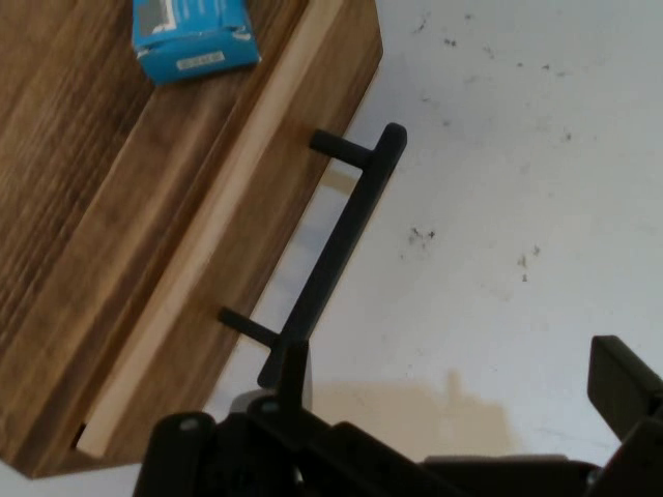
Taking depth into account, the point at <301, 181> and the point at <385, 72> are 5 inches apart.
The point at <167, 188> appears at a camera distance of 13 inches.
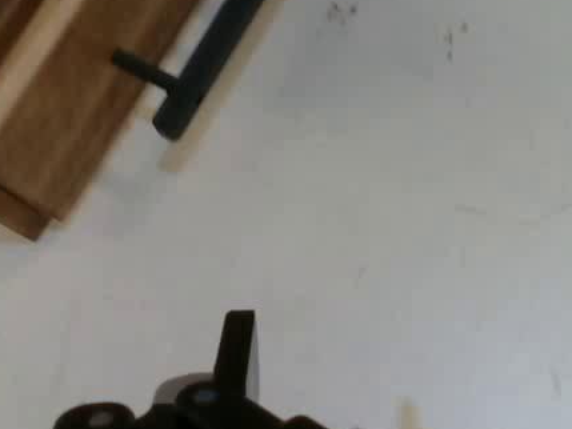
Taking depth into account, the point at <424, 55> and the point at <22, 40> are 9 inches apart.
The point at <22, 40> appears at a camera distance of 16 inches.
